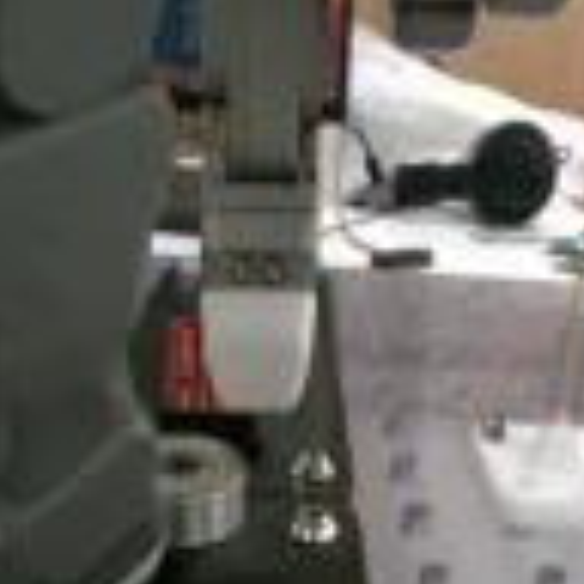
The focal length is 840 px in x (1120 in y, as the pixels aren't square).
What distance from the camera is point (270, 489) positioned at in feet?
0.58

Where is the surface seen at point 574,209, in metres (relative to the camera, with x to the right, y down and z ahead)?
(0.393, -0.086, 1.127)

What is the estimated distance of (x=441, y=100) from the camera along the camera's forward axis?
106.4 centimetres

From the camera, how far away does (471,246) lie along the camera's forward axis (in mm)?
867

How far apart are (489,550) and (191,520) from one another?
0.07 m

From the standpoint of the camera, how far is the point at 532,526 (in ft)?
0.60

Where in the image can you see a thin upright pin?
(574, 361)

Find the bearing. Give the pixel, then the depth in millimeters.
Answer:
(203,489), 138 millimeters

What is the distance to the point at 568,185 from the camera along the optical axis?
1085 millimetres

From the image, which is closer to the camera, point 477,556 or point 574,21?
point 477,556

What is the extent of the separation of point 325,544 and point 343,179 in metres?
1.00

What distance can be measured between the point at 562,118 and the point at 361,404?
38.74 inches

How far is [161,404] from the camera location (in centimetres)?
22.4

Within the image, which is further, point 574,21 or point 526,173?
point 574,21

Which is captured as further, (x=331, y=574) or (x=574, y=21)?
(x=574, y=21)

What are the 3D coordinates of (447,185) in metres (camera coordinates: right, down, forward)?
(0.193, -0.099, 1.021)

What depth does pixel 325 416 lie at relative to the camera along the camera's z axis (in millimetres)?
215

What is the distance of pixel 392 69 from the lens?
105.9 cm

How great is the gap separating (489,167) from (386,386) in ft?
2.46
